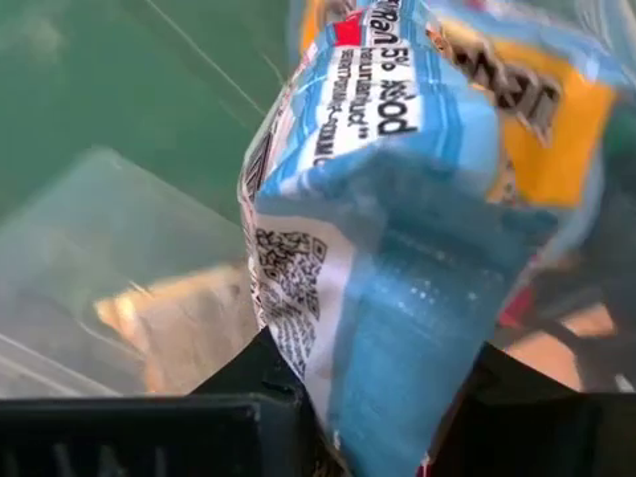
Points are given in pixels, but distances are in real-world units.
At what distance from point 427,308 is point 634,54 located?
18.5 centimetres

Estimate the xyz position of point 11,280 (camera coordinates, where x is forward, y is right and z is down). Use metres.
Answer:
(0.312, -0.223, 0.030)

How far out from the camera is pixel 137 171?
26.5 cm

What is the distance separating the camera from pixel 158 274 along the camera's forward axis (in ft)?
0.972

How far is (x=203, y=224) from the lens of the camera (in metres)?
0.280

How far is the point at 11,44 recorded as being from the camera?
0.724ft

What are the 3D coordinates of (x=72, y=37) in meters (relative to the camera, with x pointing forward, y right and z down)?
(0.213, -0.122, -0.100)

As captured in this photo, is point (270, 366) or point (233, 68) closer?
point (270, 366)

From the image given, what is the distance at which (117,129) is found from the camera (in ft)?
0.810

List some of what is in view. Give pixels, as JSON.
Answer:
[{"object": "blue-and-yellow Maruchan packet", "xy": [398, 199]}]

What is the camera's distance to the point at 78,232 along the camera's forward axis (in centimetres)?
30.2

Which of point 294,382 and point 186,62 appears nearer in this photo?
point 294,382

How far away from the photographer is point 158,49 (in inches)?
8.20

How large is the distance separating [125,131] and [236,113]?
2.81 inches

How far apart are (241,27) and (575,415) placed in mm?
200

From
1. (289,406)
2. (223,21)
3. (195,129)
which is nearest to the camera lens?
(289,406)

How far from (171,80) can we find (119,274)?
14.8 cm

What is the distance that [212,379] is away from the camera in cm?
6.4
